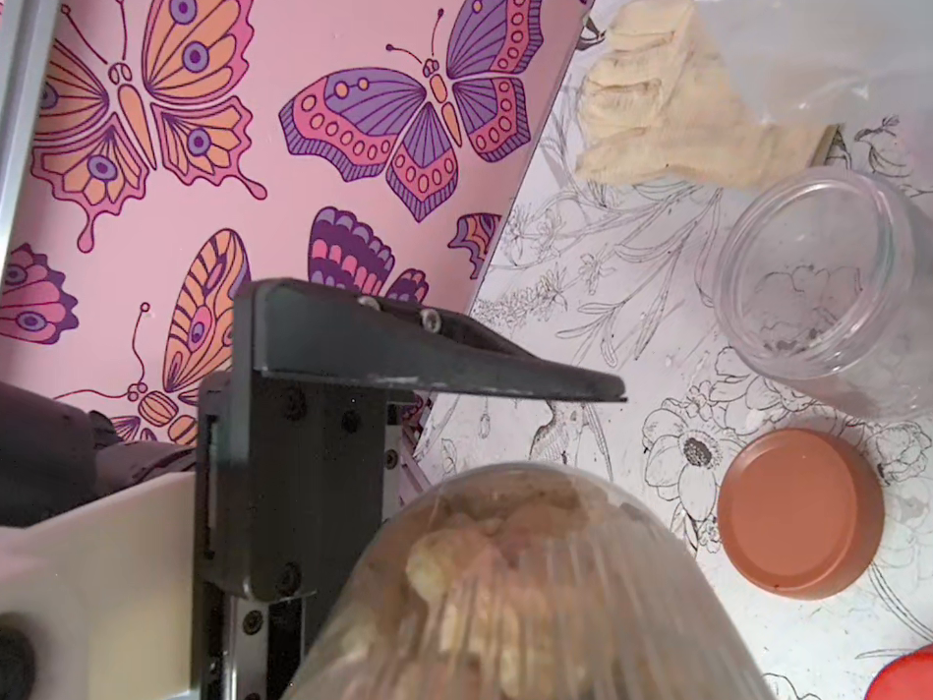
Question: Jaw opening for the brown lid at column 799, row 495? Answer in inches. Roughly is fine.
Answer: 3

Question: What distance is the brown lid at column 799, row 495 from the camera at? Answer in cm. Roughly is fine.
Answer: 34

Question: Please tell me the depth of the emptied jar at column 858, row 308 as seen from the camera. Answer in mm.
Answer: 247

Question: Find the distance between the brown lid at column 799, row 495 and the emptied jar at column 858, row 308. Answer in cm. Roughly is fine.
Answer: 12

